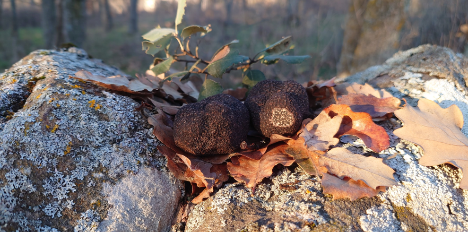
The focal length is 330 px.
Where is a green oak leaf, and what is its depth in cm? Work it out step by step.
Pixel: (284, 58)
Edges: (262, 60), (310, 57)
Span in the image = √((310 − 262)² + (60 − 57)²) = 48 px
Physical span ≈ 3.9 cm
Distance = focal length × physical span ÷ span in the image = 330 × 3.9 ÷ 48 = 26.8 cm
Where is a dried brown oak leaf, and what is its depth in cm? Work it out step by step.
Pixel: (115, 82)
Edges: (69, 76), (151, 90)
Span in the image = √((151 − 69)² + (90 − 76)²) = 83 px
Physical span ≈ 6.1 cm
Distance = focal length × physical span ÷ span in the image = 330 × 6.1 ÷ 83 = 24.3 cm
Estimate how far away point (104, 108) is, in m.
0.220
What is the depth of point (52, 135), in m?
0.199
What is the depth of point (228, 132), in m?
0.203
